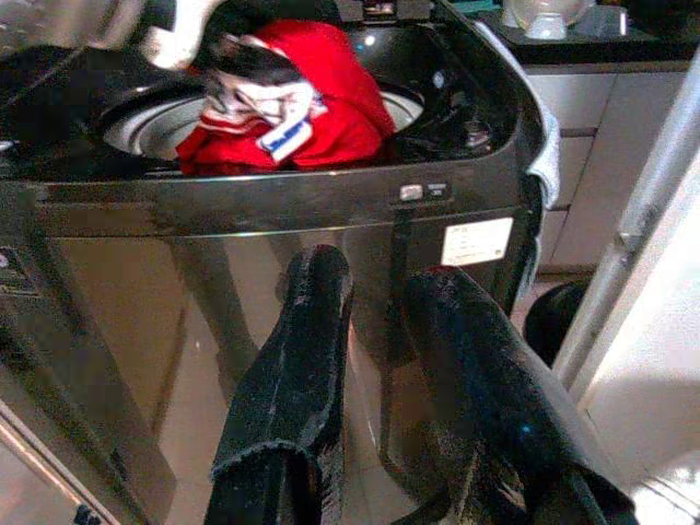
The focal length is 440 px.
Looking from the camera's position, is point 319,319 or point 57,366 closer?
point 319,319

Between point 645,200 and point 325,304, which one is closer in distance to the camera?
point 325,304

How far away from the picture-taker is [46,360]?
1.436ft

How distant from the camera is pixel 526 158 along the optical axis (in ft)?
1.166

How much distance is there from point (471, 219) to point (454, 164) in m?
0.053

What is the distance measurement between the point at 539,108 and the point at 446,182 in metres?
0.125

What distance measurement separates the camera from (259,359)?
0.222ft

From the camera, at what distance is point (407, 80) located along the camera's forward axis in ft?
2.015

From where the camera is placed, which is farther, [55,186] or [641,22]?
[641,22]

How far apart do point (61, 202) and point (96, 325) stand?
0.428 ft

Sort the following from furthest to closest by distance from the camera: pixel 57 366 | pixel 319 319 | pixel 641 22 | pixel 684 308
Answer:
1. pixel 641 22
2. pixel 57 366
3. pixel 684 308
4. pixel 319 319

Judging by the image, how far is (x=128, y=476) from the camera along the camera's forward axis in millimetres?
583

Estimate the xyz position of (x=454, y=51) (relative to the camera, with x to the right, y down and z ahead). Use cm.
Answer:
(12.7, -24.4, 52.4)

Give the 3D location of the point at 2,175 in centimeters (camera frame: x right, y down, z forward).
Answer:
(-27.5, -6.4, 35.0)

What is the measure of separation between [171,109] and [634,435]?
2.124 ft

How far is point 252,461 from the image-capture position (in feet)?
0.186

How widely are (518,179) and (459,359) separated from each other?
0.324m

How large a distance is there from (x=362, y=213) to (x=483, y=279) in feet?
0.446

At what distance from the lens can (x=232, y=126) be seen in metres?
0.357

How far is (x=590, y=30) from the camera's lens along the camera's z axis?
2.990ft

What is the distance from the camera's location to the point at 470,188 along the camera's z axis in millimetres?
346

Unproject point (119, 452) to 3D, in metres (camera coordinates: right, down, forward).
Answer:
(-0.286, 0.245, 0.548)

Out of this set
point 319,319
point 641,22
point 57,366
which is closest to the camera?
point 319,319
